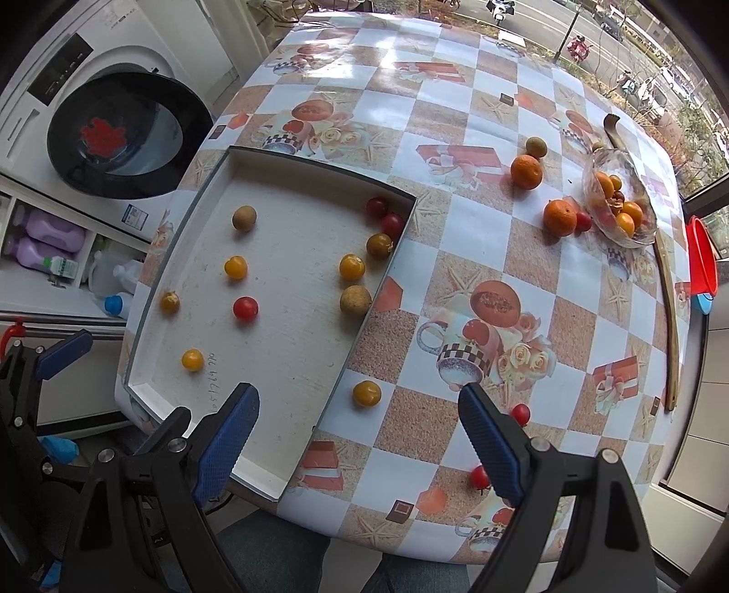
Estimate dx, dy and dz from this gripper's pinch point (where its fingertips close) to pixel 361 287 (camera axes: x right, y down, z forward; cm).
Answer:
(0.2, -5.6, 9.6)

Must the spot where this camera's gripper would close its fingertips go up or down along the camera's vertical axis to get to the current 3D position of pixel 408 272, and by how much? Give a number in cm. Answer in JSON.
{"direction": "up", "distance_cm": 7.2}

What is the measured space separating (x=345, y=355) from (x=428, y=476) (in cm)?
14.1

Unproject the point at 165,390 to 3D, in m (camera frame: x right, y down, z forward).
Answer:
(-0.213, 0.087, 0.250)

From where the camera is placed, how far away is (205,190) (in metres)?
0.243

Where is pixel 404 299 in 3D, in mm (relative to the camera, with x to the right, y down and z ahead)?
(42, -11, 245)

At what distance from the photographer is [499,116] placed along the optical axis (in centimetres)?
25.5

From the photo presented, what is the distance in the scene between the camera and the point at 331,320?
0.243 m

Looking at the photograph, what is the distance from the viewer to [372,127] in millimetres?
266

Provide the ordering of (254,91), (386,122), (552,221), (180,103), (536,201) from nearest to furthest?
(552,221) → (536,201) → (386,122) → (254,91) → (180,103)

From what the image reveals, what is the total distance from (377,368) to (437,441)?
9.0 cm

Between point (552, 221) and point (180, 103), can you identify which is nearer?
point (552, 221)

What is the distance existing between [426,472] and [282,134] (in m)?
0.393

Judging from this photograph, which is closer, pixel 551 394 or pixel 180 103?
pixel 551 394

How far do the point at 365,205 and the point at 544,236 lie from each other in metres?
0.189

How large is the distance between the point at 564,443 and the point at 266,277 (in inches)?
13.94

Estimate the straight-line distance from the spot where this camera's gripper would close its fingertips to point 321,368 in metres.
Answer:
0.115

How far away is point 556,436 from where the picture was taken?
216 mm

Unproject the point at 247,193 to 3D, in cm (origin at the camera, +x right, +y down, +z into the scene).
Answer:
(-11.9, -12.8, 26.7)

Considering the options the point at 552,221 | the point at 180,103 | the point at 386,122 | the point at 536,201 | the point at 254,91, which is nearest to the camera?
the point at 552,221

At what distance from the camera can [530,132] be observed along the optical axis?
0.821ft

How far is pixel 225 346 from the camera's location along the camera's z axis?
0.811ft

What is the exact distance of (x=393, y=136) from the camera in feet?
0.861

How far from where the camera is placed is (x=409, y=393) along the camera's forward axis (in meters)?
0.237

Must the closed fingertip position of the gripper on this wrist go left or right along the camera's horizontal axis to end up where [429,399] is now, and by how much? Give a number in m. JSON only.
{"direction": "right", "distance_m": 0.063}

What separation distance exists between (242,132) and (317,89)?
113 mm

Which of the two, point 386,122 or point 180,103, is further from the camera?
point 180,103
